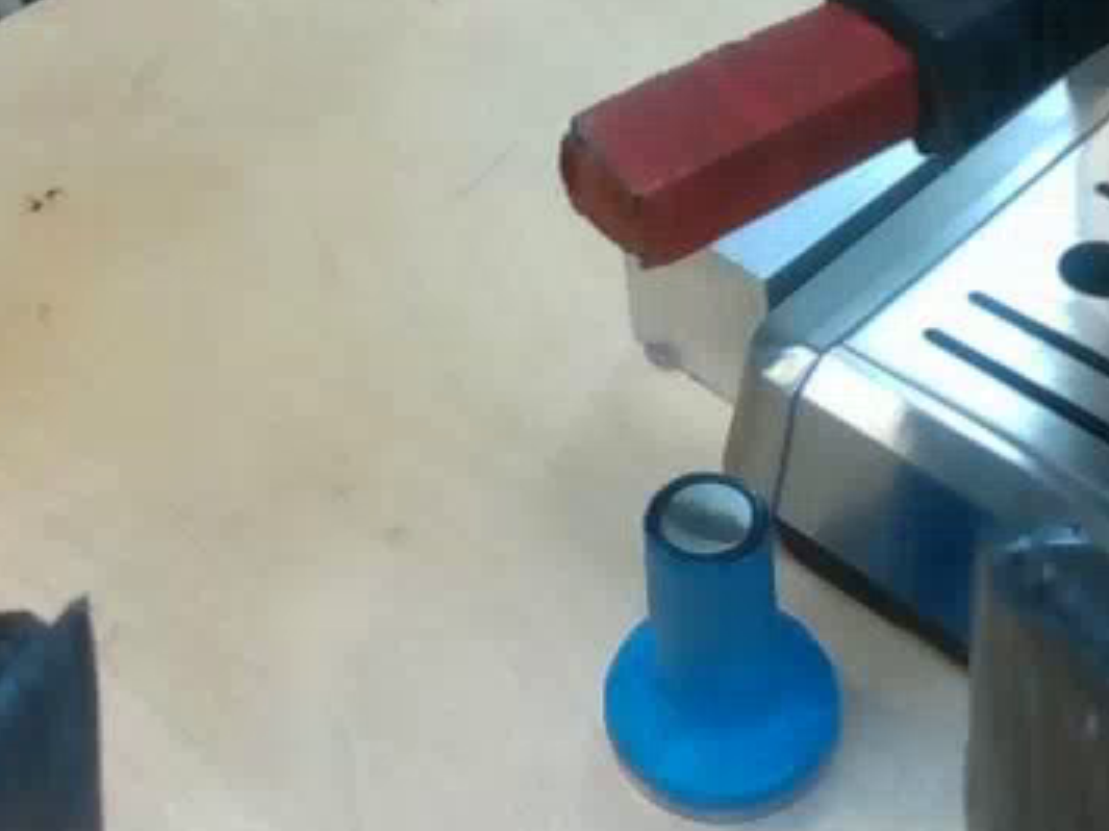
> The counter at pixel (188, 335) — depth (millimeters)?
Its depth is about 535 mm.
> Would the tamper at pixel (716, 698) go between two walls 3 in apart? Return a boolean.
true
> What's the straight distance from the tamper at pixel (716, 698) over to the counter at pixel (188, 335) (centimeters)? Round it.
Around 21 cm.
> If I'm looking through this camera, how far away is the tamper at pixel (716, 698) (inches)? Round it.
Around 15 in.
